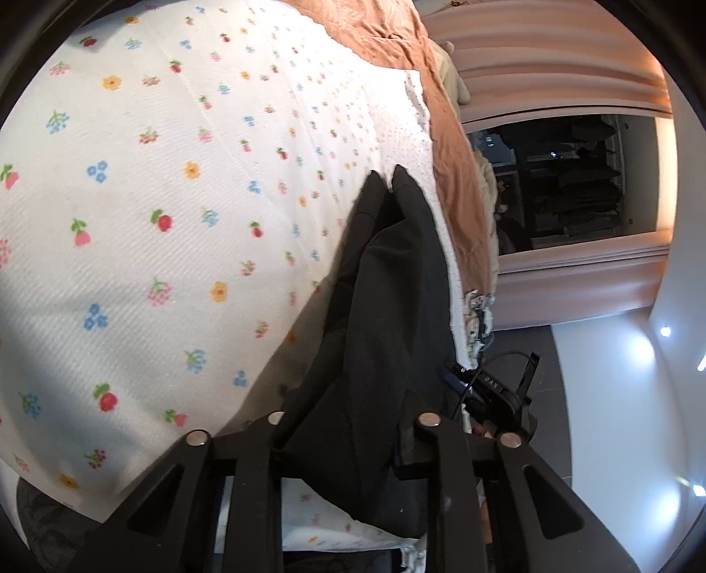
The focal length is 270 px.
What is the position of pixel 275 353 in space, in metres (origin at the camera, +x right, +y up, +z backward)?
(-0.032, -0.024, -0.110)

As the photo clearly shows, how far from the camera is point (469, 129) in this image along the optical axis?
4.038 feet

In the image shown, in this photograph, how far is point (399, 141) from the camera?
0.478 metres

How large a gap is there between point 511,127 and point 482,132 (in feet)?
0.794

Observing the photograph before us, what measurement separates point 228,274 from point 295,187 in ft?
0.238

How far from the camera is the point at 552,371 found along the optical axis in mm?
1543

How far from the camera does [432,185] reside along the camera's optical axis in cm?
72.2

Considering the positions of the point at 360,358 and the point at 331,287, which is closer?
the point at 360,358

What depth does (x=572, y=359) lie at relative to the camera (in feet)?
4.980

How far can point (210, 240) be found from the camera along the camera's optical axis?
84 mm

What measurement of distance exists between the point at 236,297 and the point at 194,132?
0.221 ft

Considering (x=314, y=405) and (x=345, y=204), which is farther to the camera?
(x=345, y=204)

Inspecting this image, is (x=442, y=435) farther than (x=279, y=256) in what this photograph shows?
No

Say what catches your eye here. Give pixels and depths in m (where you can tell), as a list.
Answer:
- bedsheet [154,198]: 0.063 m
- black trousers [388,287]
- cord [504,353]

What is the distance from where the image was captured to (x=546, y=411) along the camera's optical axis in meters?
1.358

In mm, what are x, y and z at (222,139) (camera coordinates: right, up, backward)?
(-54, 66, -90)

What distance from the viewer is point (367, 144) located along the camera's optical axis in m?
0.260

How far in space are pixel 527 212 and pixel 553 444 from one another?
1.930 metres
